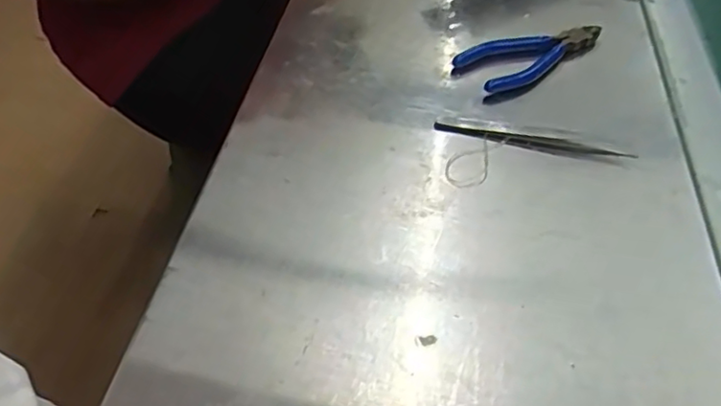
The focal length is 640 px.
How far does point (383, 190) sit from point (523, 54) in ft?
0.609

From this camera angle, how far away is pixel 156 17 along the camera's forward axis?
663 mm

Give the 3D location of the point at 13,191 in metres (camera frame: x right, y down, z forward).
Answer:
(-0.749, -0.024, 1.376)

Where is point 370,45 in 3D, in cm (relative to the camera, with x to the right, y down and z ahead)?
(0.8, -12.4, 49.9)

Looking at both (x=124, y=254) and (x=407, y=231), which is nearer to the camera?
(x=407, y=231)

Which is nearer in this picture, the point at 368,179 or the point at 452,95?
the point at 368,179

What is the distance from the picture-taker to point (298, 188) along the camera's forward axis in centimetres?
38.4

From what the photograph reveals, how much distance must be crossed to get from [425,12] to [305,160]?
28.4cm

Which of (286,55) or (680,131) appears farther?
(286,55)

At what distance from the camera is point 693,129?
16.90 inches

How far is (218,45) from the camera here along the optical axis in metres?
0.661

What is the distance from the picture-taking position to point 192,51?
66.4cm

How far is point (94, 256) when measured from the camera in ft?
4.186

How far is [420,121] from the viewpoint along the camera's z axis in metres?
0.433

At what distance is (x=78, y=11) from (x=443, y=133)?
43.9 centimetres

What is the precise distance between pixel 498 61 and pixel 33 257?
3.740 ft

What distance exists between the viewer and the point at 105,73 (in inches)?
27.73

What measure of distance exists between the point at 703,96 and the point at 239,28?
43.5 cm

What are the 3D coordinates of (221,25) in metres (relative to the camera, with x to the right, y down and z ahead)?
(-0.144, -0.185, 0.662)

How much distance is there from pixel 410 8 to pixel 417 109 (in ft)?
0.709

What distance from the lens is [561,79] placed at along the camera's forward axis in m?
0.476

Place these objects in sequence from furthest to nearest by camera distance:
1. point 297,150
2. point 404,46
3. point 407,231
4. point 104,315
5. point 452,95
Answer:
point 104,315, point 404,46, point 452,95, point 297,150, point 407,231

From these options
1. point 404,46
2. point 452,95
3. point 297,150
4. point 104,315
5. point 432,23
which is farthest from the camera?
point 104,315
